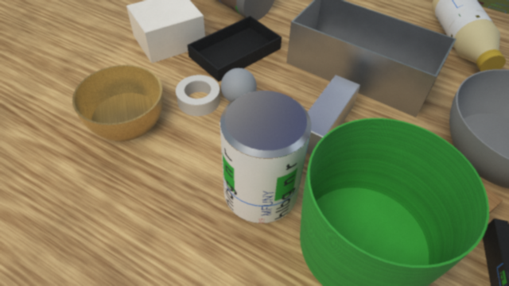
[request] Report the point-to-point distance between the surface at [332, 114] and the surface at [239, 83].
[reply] Approximately 110 mm
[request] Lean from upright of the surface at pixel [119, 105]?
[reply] Approximately 90°
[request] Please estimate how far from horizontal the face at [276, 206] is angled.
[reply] Approximately 90°
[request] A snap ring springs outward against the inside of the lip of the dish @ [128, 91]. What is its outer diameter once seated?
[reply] Approximately 91 mm
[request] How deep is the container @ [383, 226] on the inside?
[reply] Approximately 97 mm
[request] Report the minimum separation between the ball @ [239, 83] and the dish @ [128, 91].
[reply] Approximately 68 mm
